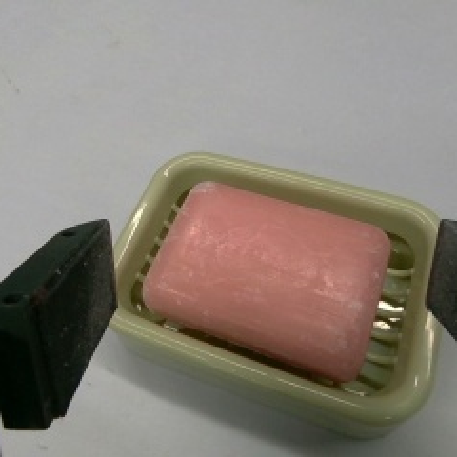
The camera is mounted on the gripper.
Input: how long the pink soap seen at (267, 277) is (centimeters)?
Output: Approximately 7.4 centimeters.
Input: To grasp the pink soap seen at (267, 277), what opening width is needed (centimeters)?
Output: That'd be about 5.2 centimeters.
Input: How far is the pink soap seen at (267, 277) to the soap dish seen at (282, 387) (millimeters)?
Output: The distance is about 35 millimeters.
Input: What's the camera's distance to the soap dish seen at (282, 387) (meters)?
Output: It's about 0.130 meters away.
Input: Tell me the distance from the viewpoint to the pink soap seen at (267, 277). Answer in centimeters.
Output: 13.7 centimeters.
